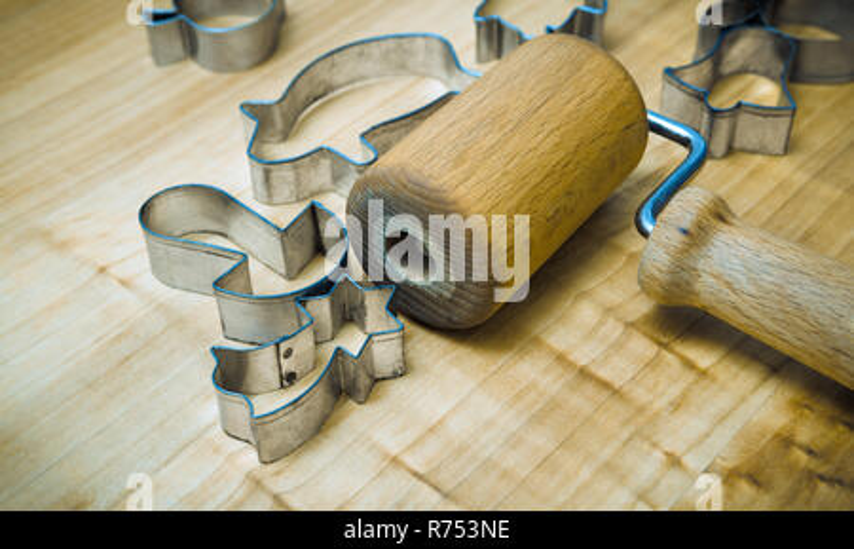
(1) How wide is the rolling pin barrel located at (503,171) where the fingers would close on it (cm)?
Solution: approx. 5.0 cm
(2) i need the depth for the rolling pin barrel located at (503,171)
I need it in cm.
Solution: approx. 42.4 cm
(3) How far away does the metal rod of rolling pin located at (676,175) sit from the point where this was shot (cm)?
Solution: approx. 45.2 cm
